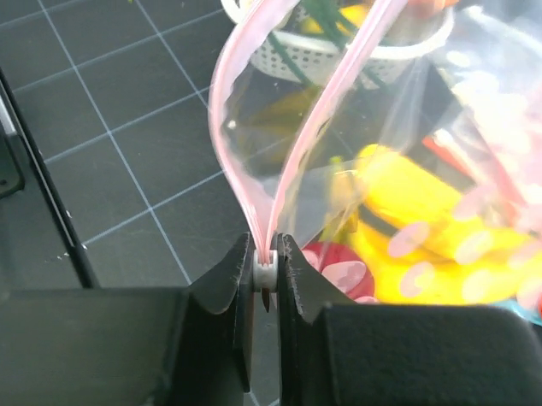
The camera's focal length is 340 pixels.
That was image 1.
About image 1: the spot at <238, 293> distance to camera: 0.081 m
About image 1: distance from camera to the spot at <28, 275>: 0.301 m
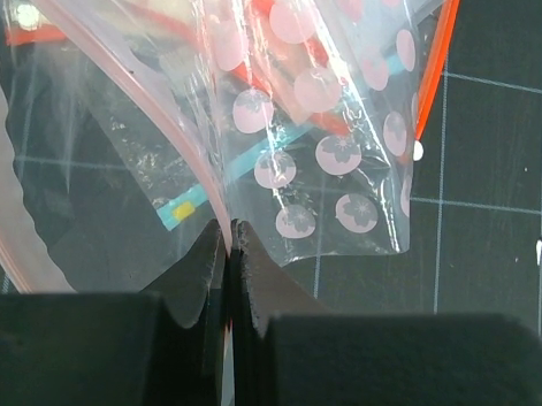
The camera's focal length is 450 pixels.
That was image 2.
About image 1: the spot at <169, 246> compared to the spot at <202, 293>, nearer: the spot at <202, 293>
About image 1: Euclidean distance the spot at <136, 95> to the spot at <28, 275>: 0.214 m
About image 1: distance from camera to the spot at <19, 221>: 0.318 m
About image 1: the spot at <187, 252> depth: 0.319 m
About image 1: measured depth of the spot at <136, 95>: 0.380 m
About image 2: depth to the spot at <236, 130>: 0.306 m
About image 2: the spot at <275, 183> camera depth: 0.317 m
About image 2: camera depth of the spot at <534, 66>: 0.409 m
